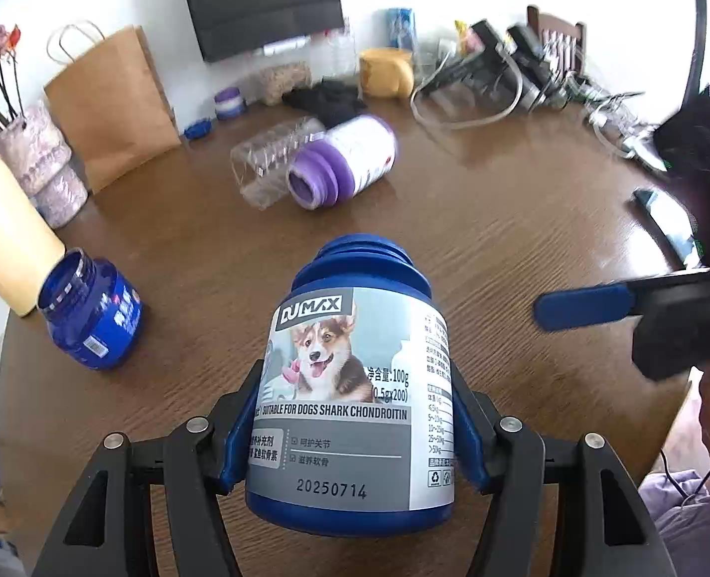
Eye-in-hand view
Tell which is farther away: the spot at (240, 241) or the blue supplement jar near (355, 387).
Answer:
spot at (240, 241)
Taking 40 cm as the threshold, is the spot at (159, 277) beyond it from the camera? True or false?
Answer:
False.
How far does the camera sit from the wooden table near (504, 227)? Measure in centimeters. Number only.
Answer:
24.8
